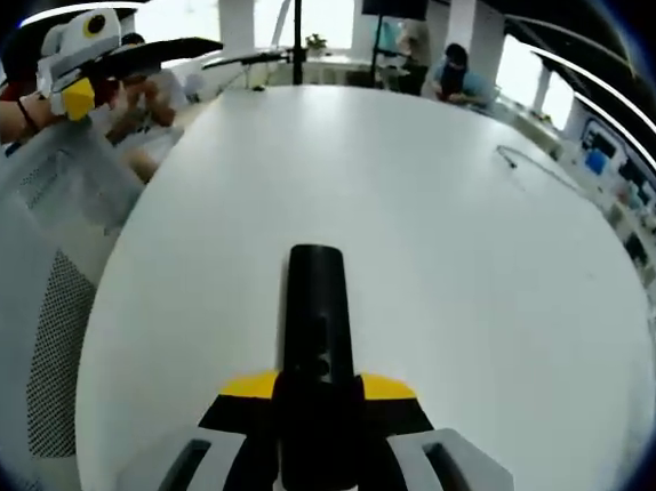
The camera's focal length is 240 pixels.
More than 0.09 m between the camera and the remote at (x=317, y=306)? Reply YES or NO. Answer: YES
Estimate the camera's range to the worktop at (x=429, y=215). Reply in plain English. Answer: The worktop at (x=429, y=215) sits about 0.225 m away.
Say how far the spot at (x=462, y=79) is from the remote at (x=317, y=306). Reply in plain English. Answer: Best guess: 2.438 m.
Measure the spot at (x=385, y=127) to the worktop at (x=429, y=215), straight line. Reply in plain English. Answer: Around 0.243 m, point to point.
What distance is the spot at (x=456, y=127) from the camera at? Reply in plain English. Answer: Somewhere near 0.479 m.
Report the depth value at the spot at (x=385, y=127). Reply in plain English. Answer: Its depth is about 0.387 m.
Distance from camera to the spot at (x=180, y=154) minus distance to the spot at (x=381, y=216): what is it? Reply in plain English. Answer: It's 0.072 m farther away.
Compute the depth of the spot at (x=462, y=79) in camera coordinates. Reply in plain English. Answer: Around 1.549 m.
